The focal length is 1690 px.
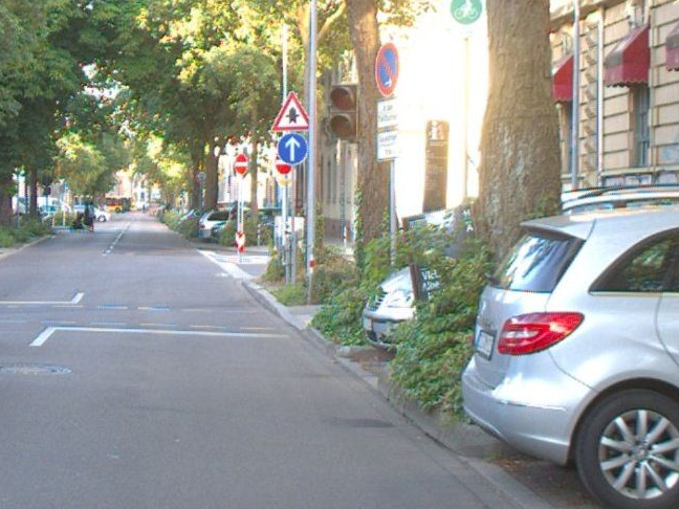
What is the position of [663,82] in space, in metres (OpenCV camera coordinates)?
(5.41, -2.76, 28.78)

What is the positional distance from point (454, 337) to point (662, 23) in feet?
57.4

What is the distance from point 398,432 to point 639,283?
10.9ft

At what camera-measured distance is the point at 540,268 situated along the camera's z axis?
30.0 feet

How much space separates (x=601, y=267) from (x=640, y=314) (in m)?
0.31

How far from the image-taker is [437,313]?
13.0m

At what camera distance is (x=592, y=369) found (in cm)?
898

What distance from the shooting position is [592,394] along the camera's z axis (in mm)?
8958

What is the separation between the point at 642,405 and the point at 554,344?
533 millimetres

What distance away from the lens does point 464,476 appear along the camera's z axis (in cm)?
1023

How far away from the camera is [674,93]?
28167mm

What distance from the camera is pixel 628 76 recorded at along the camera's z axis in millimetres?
29328

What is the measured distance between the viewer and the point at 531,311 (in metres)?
9.00

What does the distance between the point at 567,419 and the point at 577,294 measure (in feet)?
2.05

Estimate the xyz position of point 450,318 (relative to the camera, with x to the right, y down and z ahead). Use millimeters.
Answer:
(816, 456, 12728)

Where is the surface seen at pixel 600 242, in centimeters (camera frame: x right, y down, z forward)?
(138, -6, 915)

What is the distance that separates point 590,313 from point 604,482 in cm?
83

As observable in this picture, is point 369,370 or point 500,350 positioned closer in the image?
point 500,350

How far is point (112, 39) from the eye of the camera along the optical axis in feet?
219
